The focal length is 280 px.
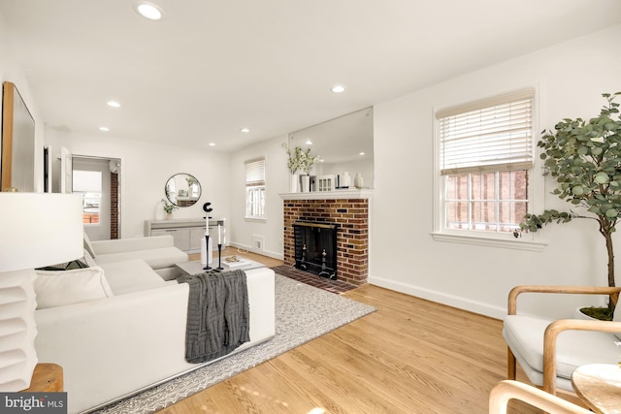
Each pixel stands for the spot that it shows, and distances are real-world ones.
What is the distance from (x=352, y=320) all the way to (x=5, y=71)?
346 cm

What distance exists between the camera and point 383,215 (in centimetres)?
358

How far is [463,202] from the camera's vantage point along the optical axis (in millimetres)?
2969

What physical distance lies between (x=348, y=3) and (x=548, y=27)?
61.0 inches

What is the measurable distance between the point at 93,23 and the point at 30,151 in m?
1.50

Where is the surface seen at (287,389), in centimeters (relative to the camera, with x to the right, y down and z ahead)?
(-14, 111, 170)

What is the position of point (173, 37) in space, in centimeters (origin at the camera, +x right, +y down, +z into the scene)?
(-106, -131, 215)

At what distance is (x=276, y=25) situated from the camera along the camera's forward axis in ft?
6.64

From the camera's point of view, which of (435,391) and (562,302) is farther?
(562,302)

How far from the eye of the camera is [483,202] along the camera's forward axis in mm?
2826

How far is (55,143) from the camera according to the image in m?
4.80

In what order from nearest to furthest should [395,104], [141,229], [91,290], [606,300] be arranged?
1. [91,290]
2. [606,300]
3. [395,104]
4. [141,229]

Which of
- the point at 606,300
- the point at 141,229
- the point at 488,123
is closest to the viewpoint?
the point at 606,300

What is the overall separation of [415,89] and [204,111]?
2.81 meters

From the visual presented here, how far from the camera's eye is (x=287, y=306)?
294 cm

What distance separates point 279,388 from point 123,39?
2775 mm

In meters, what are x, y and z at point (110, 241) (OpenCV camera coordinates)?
(-2.74, 0.48, 3.80)

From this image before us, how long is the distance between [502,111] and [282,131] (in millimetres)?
3352

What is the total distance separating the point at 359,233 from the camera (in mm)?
3705

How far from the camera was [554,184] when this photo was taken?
7.59ft

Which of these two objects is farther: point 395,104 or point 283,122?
point 283,122

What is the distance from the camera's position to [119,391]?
1530 mm

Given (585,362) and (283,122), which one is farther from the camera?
(283,122)
